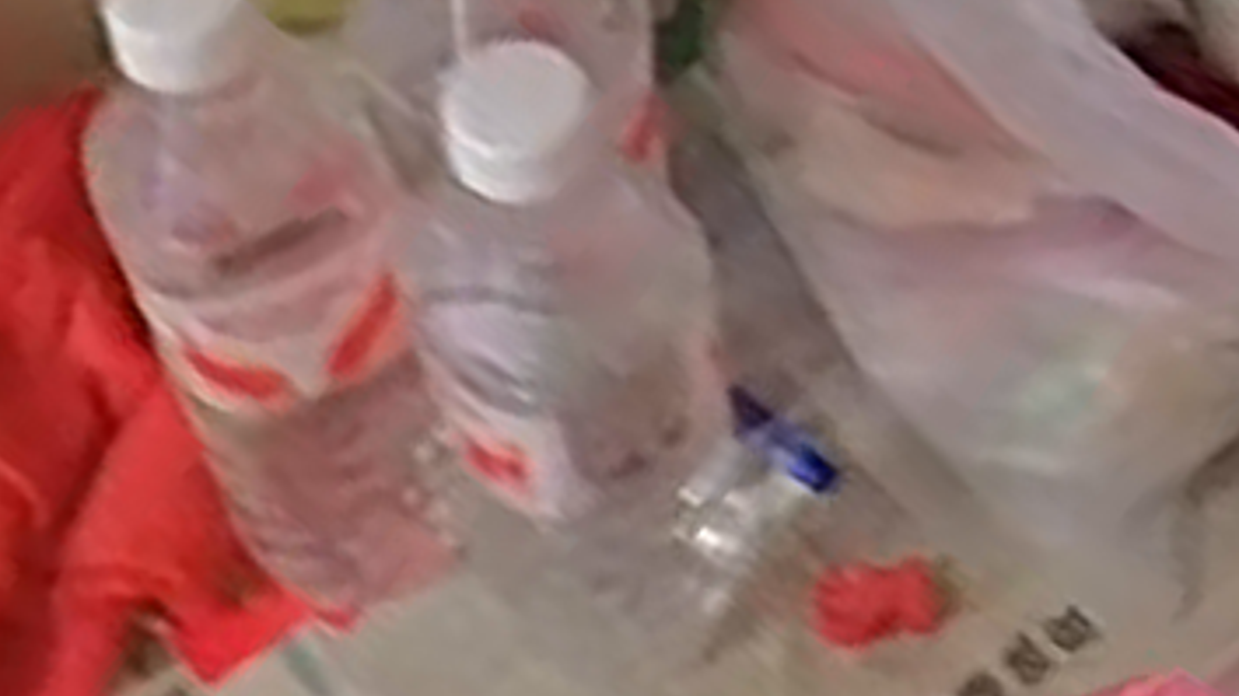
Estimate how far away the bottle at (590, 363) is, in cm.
56.9
